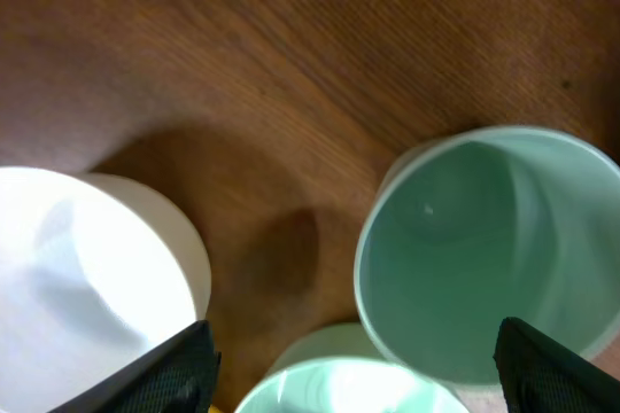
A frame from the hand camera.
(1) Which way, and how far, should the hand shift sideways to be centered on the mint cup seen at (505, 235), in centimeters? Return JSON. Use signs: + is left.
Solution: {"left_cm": -6.4}
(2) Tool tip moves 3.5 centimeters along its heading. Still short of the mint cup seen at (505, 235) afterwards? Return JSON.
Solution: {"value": true}
